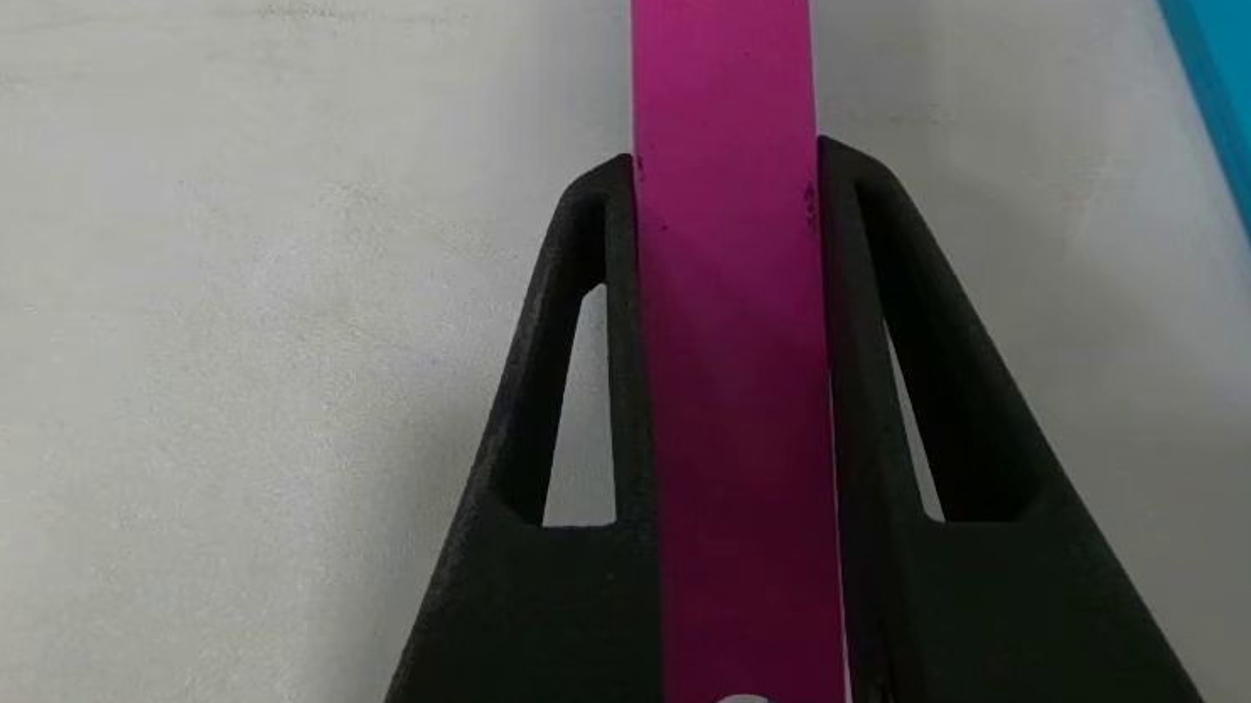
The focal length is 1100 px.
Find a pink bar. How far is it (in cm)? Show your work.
Pixel: (724, 54)
Opposite edges: (632, 195), (816, 185)
Span in the image = sqrt((816 - 632)^2 + (195 - 185)^2) = 184 px
True span ≈ 2.0 cm
Distance from the camera = focal length * true span / span in the image = 1100 * 2.0 / 184 = 12.0 cm
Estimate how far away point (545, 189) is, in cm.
13.9
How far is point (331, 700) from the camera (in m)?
0.125
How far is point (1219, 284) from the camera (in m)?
0.131
